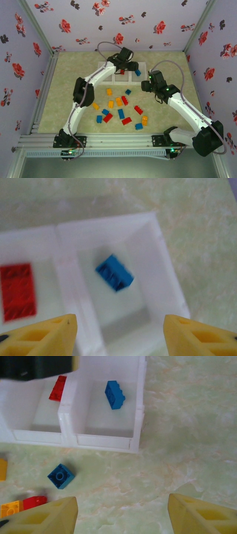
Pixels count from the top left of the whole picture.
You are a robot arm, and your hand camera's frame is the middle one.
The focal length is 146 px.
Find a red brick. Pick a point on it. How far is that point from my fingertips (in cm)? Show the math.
Where the fingertips would meet: at (120, 312), depth: about 9.5 cm
Red brick: at (18, 290), depth: about 16.4 cm
Ahead = object depth - fingertip depth = 16.4 - 9.5 = 6.9 cm
Right of the fingertips: about -11.5 cm
Down from the fingertips: about -0.2 cm
Distance = sqrt(ahead^2 + right^2 + down^2) = sqrt(6.9^2 + (-11.5)^2 + (-0.2)^2) = 13.4 cm
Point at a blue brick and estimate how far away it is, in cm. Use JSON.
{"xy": [113, 273], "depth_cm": 20.4}
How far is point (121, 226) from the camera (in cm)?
17.3
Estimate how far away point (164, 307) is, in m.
0.199
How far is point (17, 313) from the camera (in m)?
0.161
